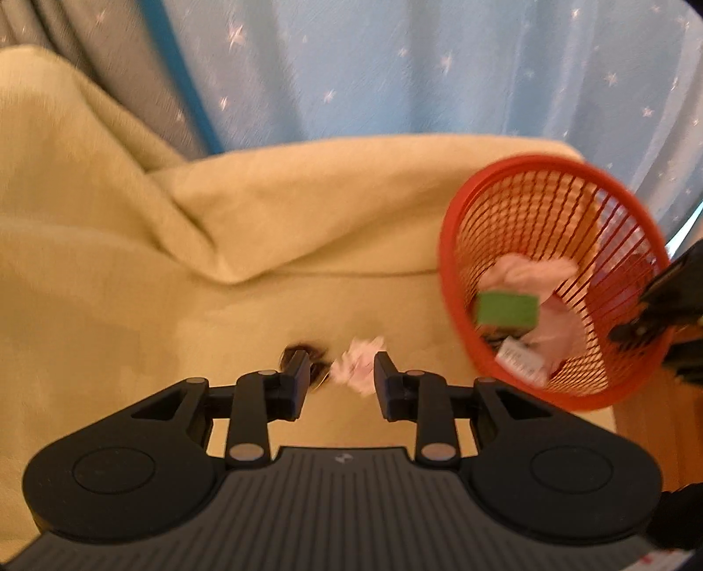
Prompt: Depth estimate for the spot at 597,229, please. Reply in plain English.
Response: Along the camera's viewing axis, the spot at 597,229 is 24.6cm out.

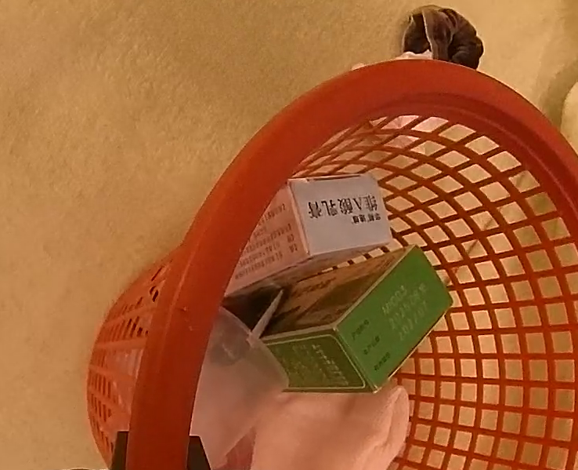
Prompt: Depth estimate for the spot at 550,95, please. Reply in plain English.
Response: Along the camera's viewing axis, the spot at 550,95 is 43.2cm out.

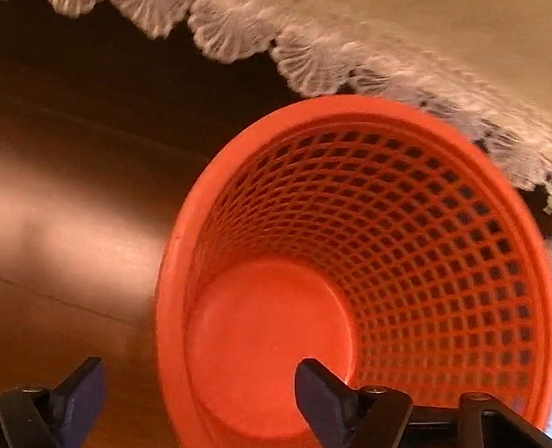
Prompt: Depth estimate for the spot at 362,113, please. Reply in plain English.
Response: Along the camera's viewing axis, the spot at 362,113 is 15.4cm out.

